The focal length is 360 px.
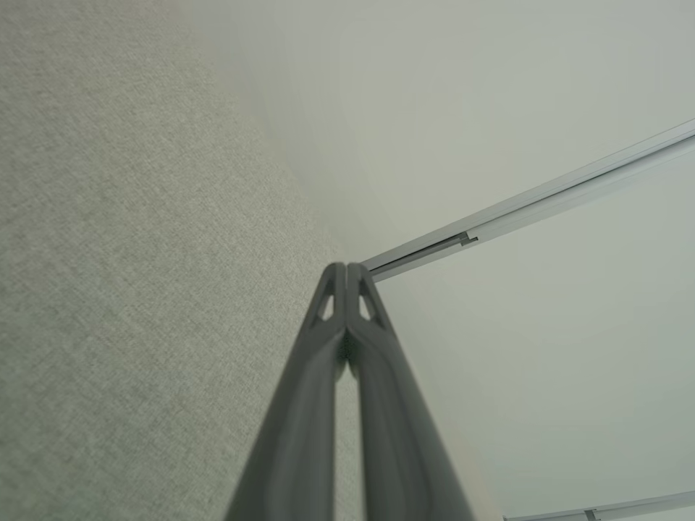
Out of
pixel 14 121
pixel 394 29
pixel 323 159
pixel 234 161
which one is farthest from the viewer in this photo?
pixel 323 159

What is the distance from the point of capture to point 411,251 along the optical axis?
747 mm

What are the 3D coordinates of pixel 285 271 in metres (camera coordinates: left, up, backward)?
(0.050, -0.009, -0.288)

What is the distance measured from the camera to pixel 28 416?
125 mm

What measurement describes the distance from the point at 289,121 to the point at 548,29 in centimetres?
45.4

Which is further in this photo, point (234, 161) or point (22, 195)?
point (234, 161)

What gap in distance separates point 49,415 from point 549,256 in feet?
2.537

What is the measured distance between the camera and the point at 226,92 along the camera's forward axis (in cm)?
34.2

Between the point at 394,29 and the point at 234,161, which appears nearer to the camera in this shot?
the point at 234,161

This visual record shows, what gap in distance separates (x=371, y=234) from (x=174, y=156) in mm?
540

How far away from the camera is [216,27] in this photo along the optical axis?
58.7cm

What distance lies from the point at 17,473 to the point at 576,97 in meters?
0.741

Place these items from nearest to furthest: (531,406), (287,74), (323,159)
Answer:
(287,74) → (323,159) → (531,406)

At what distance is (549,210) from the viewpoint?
2.158 ft

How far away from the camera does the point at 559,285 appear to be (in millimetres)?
726

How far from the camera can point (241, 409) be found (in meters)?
0.200

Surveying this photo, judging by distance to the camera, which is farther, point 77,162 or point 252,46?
point 252,46

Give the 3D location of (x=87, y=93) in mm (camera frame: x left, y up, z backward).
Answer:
(147, 95, -195)

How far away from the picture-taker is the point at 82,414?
0.139 metres

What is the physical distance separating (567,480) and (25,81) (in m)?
1.315

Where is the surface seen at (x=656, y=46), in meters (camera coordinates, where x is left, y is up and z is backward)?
(-0.475, 0.328, -0.500)

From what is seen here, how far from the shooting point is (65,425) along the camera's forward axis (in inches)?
5.24

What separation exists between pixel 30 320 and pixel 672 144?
828mm
